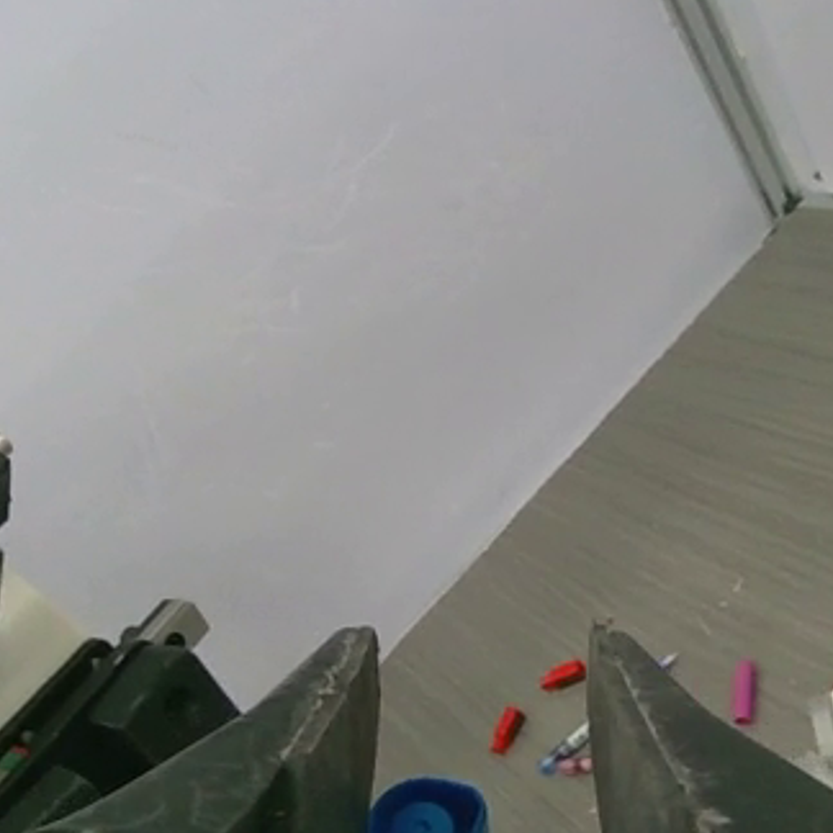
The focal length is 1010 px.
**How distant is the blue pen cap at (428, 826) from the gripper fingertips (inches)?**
1.1 inches.

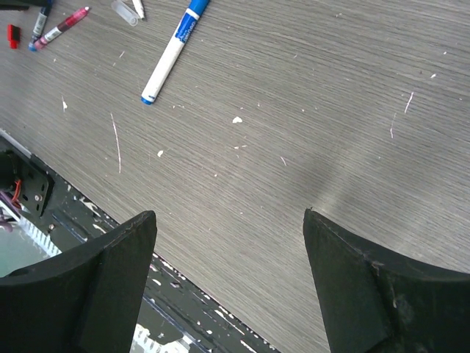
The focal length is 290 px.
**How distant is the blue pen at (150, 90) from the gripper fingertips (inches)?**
9.2 inches.

